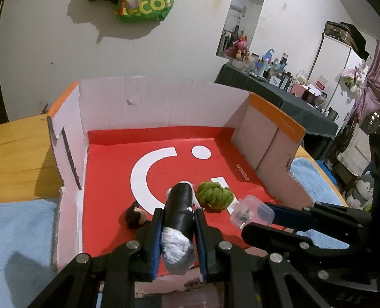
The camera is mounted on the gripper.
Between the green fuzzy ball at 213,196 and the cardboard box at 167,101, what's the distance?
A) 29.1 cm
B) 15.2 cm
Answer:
B)
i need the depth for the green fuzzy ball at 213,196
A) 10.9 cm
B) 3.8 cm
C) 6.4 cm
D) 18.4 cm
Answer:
D)
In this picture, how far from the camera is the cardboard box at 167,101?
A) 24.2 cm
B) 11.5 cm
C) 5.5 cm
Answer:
A)
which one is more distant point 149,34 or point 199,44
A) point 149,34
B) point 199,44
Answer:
B)
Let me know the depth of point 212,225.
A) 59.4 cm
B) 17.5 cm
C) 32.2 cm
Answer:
B)
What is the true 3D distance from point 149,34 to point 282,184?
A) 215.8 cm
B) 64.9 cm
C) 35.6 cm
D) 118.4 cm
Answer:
D)
